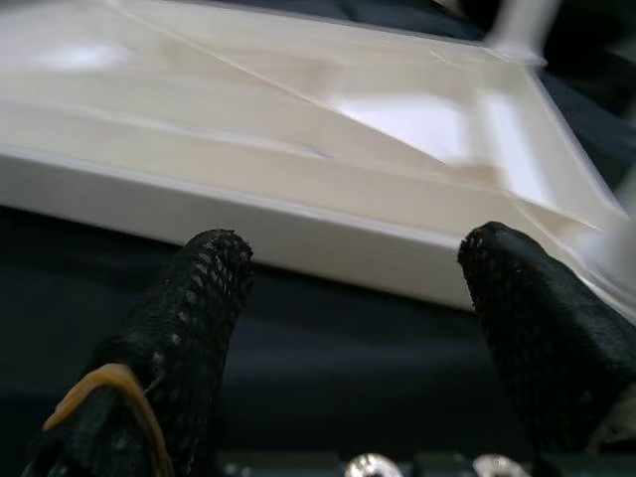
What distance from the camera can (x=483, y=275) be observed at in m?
0.087

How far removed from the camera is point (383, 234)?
14.7 cm

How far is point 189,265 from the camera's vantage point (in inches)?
2.92

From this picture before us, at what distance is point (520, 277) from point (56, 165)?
0.181 metres

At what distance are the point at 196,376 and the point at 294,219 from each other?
0.091 meters

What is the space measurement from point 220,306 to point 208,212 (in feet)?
0.290

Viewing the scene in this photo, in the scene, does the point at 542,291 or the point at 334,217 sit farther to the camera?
the point at 334,217

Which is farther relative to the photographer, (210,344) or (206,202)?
(206,202)

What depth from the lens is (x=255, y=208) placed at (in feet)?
0.506

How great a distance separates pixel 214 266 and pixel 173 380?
0.026 m

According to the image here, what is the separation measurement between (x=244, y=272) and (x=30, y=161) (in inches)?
5.23

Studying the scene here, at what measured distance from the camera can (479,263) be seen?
8.9 cm

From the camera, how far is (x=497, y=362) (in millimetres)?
78

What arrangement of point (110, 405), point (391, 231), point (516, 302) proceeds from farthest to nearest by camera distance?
point (391, 231), point (516, 302), point (110, 405)

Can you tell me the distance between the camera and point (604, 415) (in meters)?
0.056

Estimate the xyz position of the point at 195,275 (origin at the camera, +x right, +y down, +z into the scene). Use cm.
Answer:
(-2.3, 0.7, 7.3)

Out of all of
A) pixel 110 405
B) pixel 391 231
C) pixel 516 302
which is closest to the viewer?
pixel 110 405

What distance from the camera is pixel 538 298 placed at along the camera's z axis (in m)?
0.068

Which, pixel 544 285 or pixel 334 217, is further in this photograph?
pixel 334 217

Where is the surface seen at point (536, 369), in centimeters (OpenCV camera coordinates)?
(3.6, 2.2, 6.7)

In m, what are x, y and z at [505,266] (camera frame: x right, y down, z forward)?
(0.037, 0.006, 0.079)

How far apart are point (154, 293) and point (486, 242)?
6.7 centimetres

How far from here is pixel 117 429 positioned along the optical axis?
0.174ft
